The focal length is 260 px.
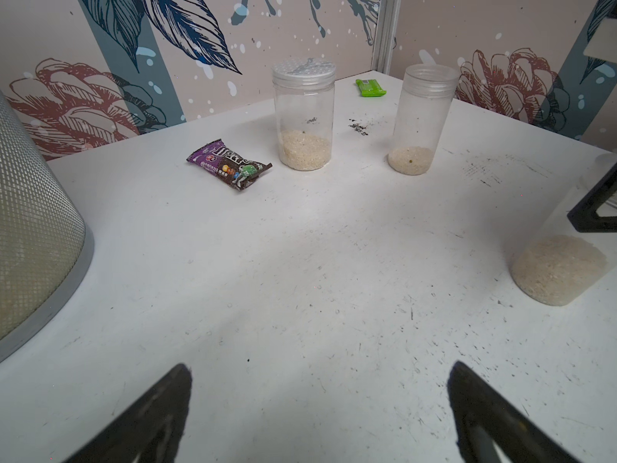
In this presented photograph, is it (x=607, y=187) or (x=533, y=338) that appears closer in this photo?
(x=607, y=187)

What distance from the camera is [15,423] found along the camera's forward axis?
187 millimetres

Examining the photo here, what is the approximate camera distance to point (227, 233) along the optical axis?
30.4cm

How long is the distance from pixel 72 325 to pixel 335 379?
22.9 cm

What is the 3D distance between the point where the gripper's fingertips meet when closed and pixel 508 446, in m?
0.057

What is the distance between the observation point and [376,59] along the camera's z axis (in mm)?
756

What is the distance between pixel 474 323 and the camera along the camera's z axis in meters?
0.228

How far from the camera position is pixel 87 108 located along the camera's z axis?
0.443m

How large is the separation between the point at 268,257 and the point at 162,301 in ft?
0.344

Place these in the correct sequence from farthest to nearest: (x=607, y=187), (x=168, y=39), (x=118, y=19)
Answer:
(x=168, y=39), (x=118, y=19), (x=607, y=187)

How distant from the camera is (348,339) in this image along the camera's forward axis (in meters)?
0.221

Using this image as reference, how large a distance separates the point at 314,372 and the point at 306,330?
33 mm

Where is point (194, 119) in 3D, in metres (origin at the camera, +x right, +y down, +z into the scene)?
(-0.237, -0.219, 0.547)

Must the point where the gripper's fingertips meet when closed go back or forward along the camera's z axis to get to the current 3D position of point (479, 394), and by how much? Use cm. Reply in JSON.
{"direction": "back", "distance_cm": 2.0}

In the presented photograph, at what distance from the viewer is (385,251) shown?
0.284 meters

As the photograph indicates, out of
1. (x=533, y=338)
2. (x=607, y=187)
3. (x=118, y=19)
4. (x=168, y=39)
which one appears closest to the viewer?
(x=607, y=187)

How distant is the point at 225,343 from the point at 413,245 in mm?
213

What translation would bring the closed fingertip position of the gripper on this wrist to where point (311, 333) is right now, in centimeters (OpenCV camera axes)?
(-0.1, 3.3, 12.9)

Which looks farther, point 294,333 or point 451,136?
point 451,136

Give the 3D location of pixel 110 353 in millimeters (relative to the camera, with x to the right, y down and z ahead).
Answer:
(-158, 92, 216)

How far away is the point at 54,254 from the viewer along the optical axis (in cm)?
23.7

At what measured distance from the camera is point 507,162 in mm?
404

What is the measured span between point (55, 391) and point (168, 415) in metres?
0.191

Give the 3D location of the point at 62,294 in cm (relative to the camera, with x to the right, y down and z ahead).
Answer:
(-22.1, 5.3, 24.3)

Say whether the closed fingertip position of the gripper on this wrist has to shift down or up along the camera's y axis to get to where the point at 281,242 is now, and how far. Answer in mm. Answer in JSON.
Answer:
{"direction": "up", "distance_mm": 37}

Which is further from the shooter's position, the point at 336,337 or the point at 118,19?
the point at 118,19

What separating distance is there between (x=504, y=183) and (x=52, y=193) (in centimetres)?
54.0
